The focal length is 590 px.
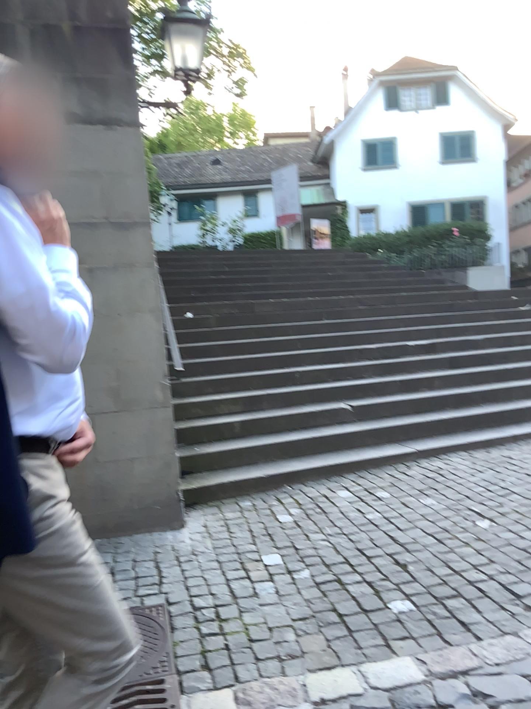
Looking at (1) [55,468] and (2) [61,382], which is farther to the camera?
(1) [55,468]

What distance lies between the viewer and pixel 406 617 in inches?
98.7

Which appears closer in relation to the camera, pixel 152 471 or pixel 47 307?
pixel 47 307

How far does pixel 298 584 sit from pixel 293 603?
0.58ft

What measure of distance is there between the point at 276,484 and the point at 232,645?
1966mm

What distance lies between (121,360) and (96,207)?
3.05 feet

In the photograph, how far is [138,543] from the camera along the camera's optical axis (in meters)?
3.43

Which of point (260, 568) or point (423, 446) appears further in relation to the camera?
point (423, 446)

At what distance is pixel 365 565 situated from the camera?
118 inches

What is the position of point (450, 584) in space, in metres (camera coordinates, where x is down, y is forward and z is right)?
(1.11, 2.75, 0.87)

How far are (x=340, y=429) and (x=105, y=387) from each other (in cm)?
220

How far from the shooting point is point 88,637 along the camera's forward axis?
1.19 m

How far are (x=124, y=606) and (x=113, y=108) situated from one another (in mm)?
2776

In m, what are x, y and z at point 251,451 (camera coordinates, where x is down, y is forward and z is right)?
(0.83, 4.66, -0.10)

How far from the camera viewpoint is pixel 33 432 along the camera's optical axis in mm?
1154

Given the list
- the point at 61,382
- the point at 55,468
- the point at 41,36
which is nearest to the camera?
the point at 61,382

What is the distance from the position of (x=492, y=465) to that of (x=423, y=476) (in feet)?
1.84

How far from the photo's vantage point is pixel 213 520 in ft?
12.2

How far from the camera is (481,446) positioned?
15.8 ft

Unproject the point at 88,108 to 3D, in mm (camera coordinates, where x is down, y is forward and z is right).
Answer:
(-1430, 3525, -1055)

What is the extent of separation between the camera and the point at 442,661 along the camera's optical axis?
87.0 inches

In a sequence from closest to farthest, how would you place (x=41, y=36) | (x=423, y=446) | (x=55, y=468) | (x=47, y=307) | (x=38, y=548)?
(x=47, y=307) → (x=38, y=548) → (x=55, y=468) → (x=41, y=36) → (x=423, y=446)

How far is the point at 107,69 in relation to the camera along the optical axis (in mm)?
3523
